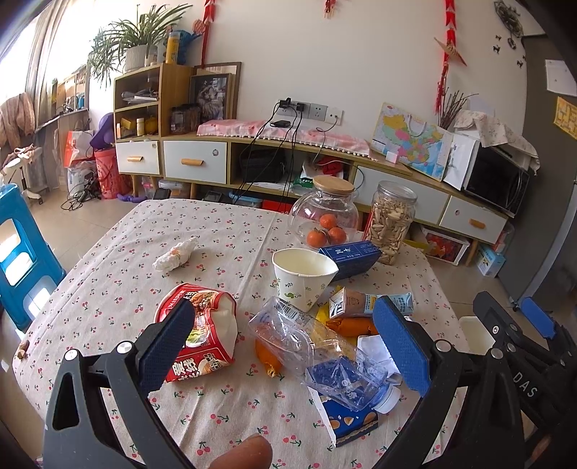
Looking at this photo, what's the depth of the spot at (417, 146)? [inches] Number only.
35.6
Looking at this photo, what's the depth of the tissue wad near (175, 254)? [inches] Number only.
13.3
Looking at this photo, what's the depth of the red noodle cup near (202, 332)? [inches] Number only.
8.2
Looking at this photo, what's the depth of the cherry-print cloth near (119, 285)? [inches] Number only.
11.5
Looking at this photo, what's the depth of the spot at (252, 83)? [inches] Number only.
38.2
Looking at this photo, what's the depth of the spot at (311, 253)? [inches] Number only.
12.0
